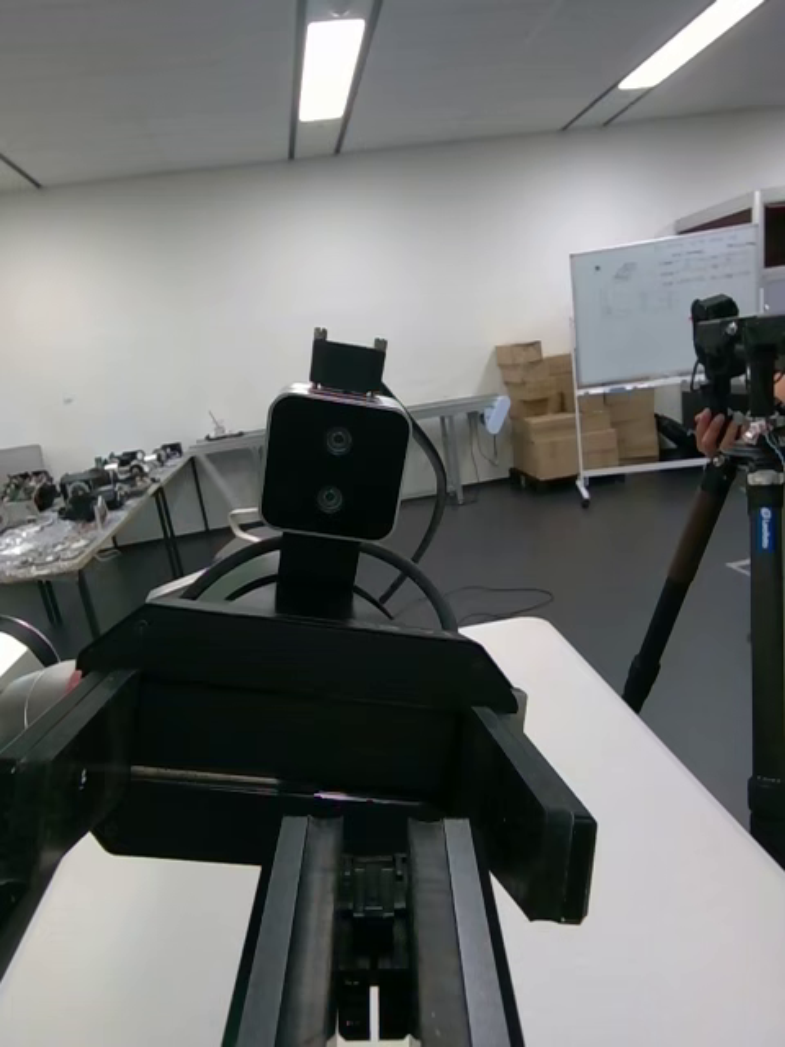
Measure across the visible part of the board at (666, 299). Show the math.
Physical span ≈ 93.0 cm
Edge pixels: (657, 239), (678, 373)
Apparent span = sqrt((678 - 657)^2 + (373 - 239)^2) = 136 px
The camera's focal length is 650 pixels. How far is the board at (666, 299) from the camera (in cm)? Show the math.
Distance from the camera = focal length * physical span / apparent span = 650 * 93.0 / 136 = 444.5 cm
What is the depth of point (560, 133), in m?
5.018
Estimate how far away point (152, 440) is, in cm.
494.9
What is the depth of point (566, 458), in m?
4.882
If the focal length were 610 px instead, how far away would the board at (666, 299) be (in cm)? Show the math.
Distance from the camera = focal length * physical span / apparent span = 610 * 93.0 / 136 = 417.1 cm
